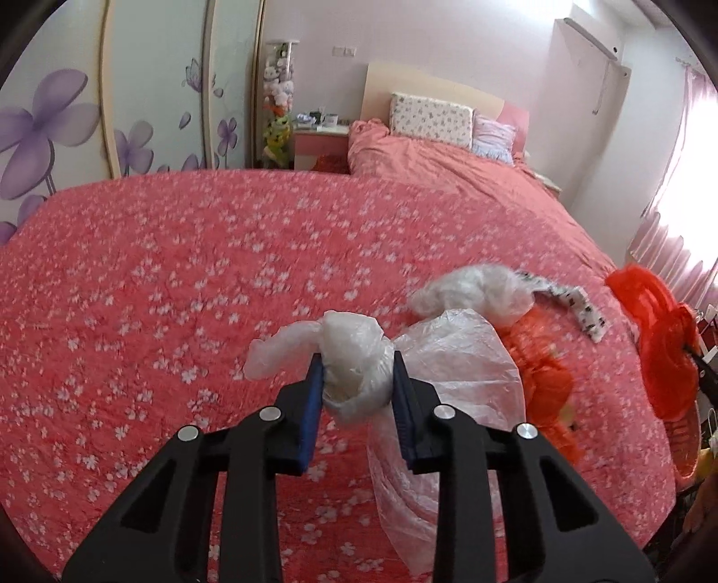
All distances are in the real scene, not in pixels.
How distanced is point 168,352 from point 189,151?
1.470 meters

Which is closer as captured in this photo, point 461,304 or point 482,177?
point 461,304

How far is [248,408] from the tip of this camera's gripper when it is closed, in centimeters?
8.0

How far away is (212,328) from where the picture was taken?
18.9 cm

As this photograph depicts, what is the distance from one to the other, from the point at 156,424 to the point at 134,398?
27 millimetres

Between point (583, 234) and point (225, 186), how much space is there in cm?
177.7

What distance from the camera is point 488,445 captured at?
0.065 m

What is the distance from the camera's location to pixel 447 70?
1640 millimetres

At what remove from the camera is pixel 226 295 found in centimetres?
21.3

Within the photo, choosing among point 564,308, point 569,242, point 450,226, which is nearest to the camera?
point 564,308

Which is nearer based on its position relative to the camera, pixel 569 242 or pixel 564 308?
pixel 564 308

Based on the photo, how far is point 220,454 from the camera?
6.1cm

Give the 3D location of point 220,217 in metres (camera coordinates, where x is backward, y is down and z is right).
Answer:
(-0.293, -0.090, -0.164)

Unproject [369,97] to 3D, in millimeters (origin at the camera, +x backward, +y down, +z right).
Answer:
(-1765, -1519, 89)

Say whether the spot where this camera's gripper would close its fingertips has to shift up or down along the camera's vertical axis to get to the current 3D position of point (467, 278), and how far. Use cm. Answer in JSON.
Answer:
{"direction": "up", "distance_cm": 4.7}

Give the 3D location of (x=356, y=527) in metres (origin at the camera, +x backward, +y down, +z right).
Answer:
(-0.111, 0.128, -0.001)

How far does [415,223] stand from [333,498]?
0.312m

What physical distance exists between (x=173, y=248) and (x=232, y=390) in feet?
0.590

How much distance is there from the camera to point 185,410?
0.459ft

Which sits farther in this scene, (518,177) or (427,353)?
(518,177)

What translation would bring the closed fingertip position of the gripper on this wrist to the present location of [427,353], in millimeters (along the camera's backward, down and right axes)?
(-6, -4, 36)

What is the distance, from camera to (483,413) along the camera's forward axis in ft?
0.383

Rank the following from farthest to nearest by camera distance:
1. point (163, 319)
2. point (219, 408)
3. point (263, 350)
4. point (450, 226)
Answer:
point (450, 226) > point (163, 319) > point (219, 408) > point (263, 350)

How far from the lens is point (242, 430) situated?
0.221 ft

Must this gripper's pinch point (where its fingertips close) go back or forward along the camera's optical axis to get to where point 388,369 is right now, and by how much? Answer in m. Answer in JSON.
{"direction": "back", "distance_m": 0.025}

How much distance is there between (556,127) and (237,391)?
3.191 m

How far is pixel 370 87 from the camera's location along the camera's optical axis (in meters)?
1.707
